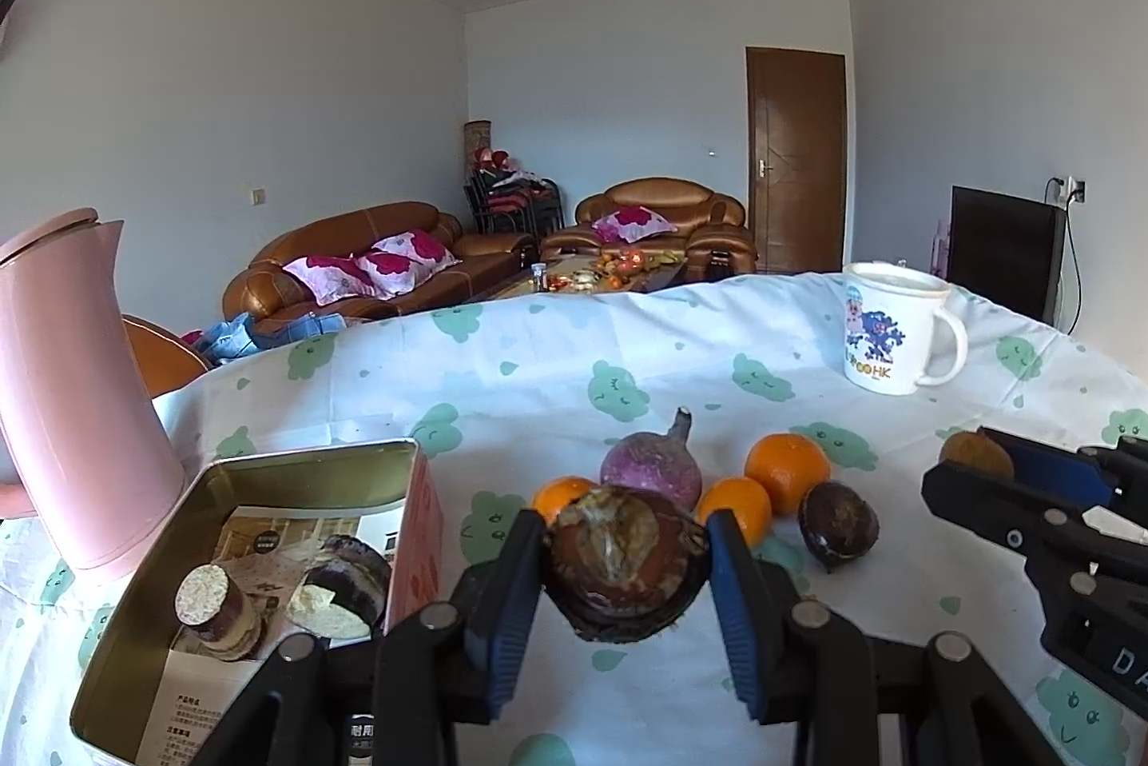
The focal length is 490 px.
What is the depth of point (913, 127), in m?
2.374
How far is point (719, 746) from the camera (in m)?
0.137
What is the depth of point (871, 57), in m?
2.757
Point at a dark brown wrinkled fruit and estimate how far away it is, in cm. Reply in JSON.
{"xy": [623, 557], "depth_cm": 10.2}
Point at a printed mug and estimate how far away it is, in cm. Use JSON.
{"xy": [894, 305], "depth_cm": 33.5}
